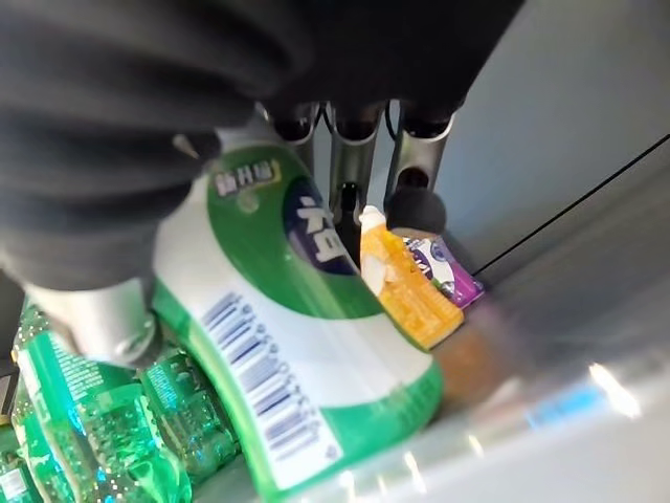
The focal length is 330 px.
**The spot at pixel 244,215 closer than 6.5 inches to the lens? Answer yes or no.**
yes

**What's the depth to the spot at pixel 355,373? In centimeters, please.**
7.1 centimeters

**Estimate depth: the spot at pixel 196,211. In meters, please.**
0.075 meters

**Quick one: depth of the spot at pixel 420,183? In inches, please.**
4.6 inches

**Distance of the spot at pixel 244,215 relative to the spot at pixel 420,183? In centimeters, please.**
6.9 centimeters

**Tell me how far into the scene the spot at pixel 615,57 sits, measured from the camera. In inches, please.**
10.1 inches

